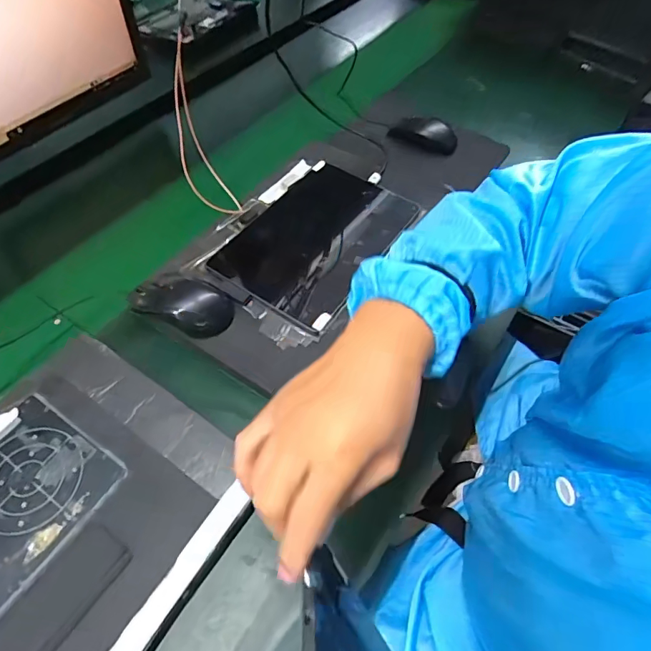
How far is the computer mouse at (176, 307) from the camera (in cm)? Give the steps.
Opposite edges: (138, 286), (229, 326)
True size ~ 11.1 cm
Size in the image = sqrt((229 - 138)**2 + (326 - 286)**2) = 99 px
Focal length ~ 450 px
Depth = focal length * true size / size in the image = 450 * 11.1 / 99 = 50.5 cm
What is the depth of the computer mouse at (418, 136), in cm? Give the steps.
Opposite edges: (395, 123), (456, 148)
True size ~ 10.9 cm
Size in the image = sqrt((456 - 395)**2 + (148 - 123)**2) = 66 px
Depth = focal length * true size / size in the image = 450 * 10.9 / 66 = 74.3 cm
